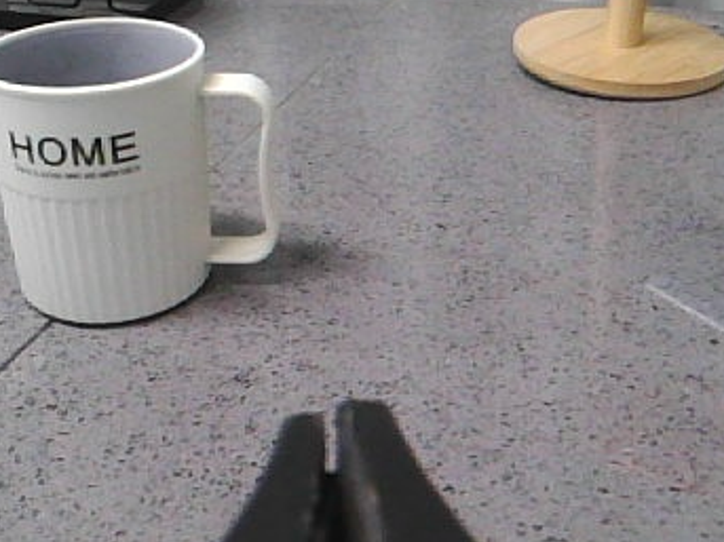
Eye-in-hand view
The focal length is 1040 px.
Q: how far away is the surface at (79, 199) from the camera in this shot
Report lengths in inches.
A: 14.2
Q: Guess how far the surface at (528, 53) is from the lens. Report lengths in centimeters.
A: 61.7
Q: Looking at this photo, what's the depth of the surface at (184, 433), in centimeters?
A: 34.1
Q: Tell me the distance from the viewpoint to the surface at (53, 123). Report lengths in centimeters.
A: 34.1
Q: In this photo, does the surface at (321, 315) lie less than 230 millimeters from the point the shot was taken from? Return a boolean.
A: false
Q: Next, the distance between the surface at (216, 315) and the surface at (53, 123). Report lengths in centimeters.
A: 10.0
